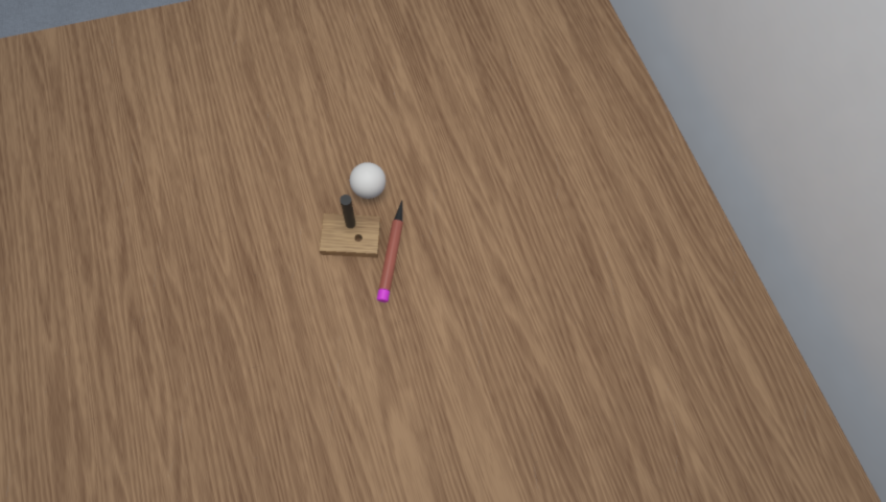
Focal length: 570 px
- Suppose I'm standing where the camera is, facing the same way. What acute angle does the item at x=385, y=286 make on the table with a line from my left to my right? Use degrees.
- Around 81 deg
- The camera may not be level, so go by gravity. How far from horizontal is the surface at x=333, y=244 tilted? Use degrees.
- Around 0 deg
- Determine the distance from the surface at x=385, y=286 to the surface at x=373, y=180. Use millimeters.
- Around 123 mm
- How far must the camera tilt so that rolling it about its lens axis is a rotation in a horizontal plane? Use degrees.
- Around 21 deg
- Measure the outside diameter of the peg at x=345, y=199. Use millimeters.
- Around 12 mm
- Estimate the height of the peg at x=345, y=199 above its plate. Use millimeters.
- Around 66 mm
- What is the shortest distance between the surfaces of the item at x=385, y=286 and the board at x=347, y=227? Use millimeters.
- Around 9 mm
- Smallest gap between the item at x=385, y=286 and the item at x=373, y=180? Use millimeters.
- Around 25 mm
